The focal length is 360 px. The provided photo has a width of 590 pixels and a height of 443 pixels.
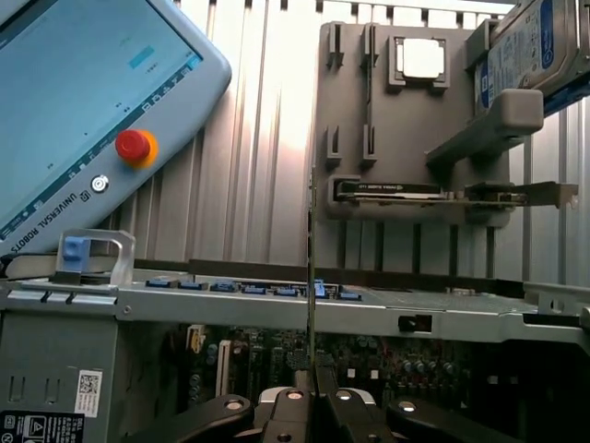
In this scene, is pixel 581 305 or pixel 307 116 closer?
pixel 581 305

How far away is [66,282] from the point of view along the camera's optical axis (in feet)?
0.70

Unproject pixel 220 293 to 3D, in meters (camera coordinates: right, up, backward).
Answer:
(-0.044, -0.041, -0.218)

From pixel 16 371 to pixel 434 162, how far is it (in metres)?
0.38

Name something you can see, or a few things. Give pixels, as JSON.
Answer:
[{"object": "ram", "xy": [312, 276]}]

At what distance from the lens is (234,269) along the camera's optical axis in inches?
14.28

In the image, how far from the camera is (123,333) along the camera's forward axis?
0.22 metres

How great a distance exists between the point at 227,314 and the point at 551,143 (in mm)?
405

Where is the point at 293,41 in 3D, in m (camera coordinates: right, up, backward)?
(-0.001, 0.206, -0.403)

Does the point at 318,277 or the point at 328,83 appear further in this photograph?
the point at 328,83

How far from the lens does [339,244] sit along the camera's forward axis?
38.3 centimetres

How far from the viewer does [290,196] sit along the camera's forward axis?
384 mm

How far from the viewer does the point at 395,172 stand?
384 millimetres

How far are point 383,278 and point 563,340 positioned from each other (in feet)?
0.54

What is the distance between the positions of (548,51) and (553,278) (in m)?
0.24

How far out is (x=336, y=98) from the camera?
0.39m

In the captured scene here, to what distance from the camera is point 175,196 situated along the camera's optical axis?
1.254 feet

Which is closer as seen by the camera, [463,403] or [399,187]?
[399,187]
